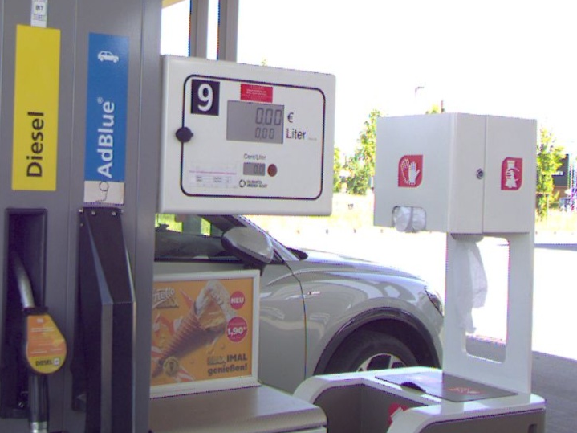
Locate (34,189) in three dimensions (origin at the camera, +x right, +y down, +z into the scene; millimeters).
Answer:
(-482, -47, 1445)

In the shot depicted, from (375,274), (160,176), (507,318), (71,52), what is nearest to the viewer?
(71,52)

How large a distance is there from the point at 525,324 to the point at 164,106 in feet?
25.7

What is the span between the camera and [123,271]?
334cm

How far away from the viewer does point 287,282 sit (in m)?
3.93

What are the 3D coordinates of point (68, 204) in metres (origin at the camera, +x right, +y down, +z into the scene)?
(-0.45, -0.02, 1.58)

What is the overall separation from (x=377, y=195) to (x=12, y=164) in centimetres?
138

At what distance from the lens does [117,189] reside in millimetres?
1599

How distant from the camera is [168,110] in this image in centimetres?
182

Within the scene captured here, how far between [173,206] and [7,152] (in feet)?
1.65

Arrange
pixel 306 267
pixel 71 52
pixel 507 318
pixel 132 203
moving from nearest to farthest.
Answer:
pixel 71 52
pixel 132 203
pixel 306 267
pixel 507 318

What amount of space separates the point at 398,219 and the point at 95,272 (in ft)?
4.32

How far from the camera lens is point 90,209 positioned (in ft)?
5.57

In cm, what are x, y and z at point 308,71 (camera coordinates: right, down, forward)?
(4, -35, 204)

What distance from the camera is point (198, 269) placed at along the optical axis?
361 cm

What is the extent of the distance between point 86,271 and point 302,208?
1.54 meters

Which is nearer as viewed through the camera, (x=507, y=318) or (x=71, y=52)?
(x=71, y=52)

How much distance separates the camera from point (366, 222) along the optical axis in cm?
270

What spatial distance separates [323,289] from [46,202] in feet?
8.50

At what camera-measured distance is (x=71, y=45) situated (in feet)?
4.86

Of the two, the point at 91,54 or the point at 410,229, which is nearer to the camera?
the point at 91,54

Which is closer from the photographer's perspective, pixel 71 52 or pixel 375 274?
pixel 71 52

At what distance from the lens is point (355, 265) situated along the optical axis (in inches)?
168
